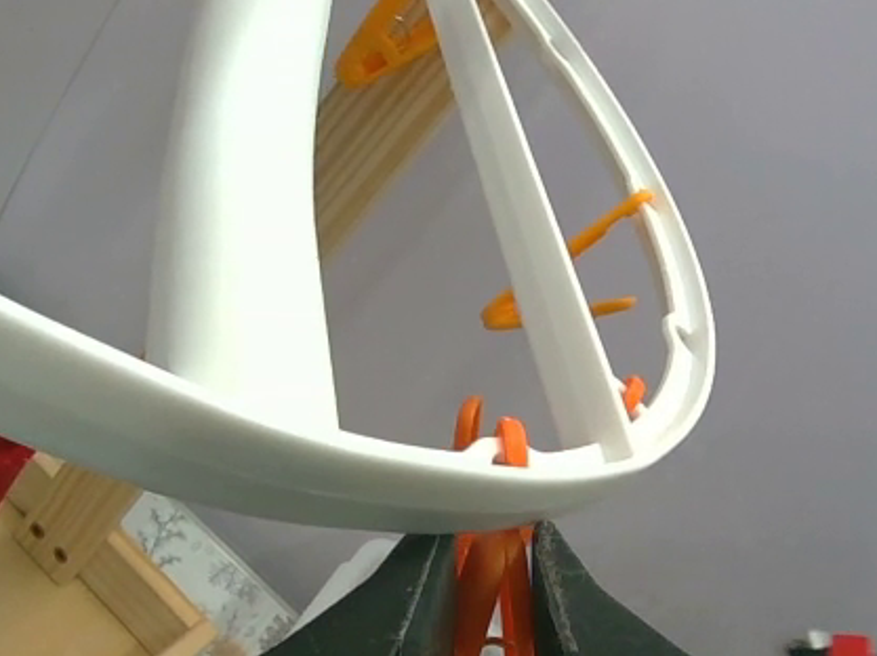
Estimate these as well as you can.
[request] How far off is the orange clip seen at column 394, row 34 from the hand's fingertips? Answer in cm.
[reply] 27.1
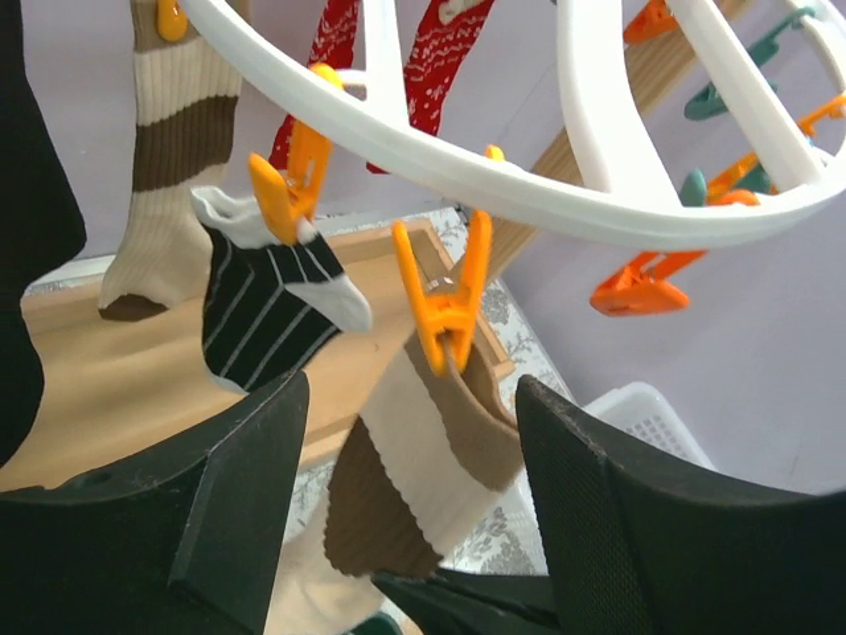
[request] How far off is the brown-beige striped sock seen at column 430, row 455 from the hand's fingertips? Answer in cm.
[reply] 5.5
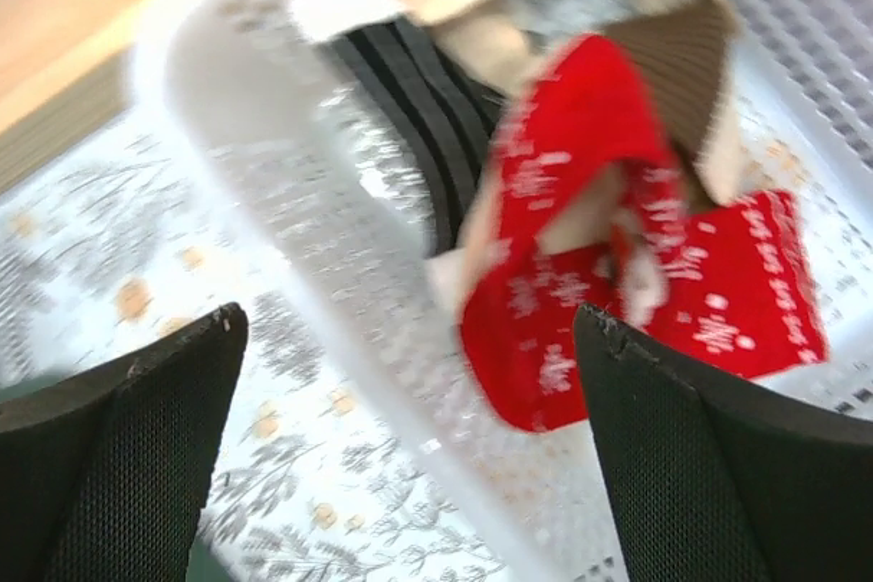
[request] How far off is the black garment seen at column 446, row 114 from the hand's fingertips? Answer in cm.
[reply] 11.7
